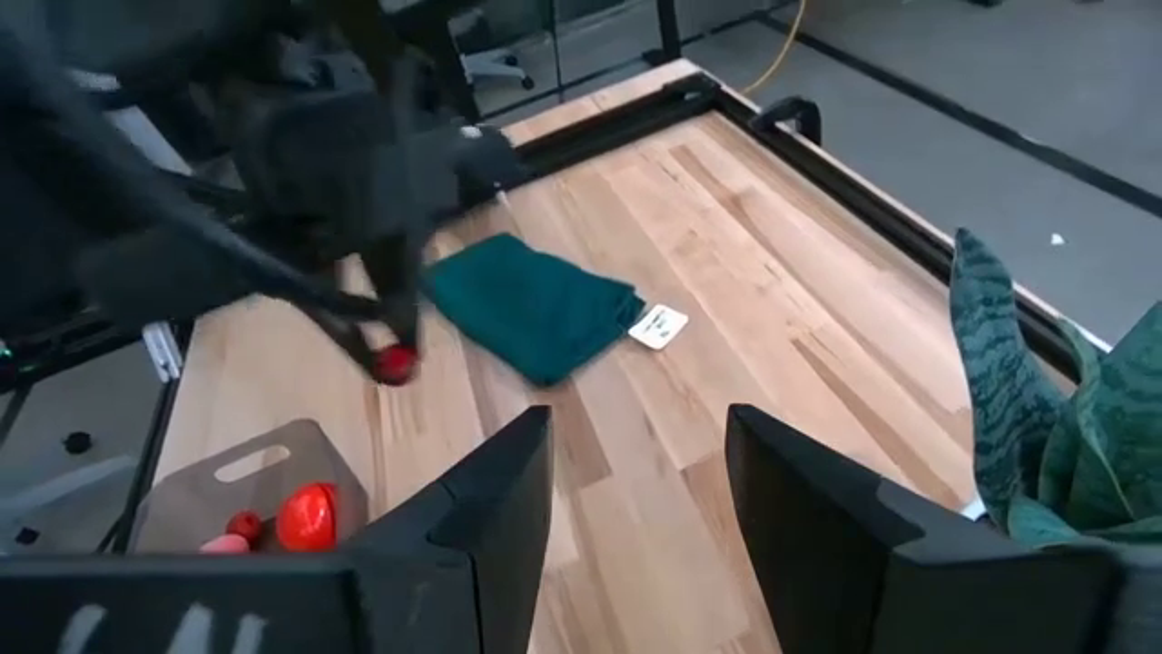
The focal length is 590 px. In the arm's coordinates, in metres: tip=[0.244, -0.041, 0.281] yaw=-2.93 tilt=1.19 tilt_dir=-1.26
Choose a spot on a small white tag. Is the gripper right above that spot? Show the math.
Small white tag: pixel (656, 329)
Where the gripper would land: below the picture
Error right in the picture ≈ -0.022 m
Error up in the picture ≈ 0.322 m
Picture right, in the arm's axes = (cos(yaw), sin(yaw)) = (cos(-2.93), sin(-2.93)) = (-0.978, -0.210)
Picture up, in the arm's axes = (-sin(yaw), cos(yaw)) = (0.210, -0.978)
Move = error right * picture right + error up * picture up = -0.022 * (-0.978, -0.210) + 0.322 * (0.210, -0.978) = (0.089, -0.310) m
New position = tip + move = (0.244, -0.041) + (0.089, -0.310) = (0.333, -0.351) m
Length of the move = sqrt(0.089^2 + (-0.310)^2) = 0.323 m
Lined up (within 0.02 m)? 0.323 >= 0.02, so no
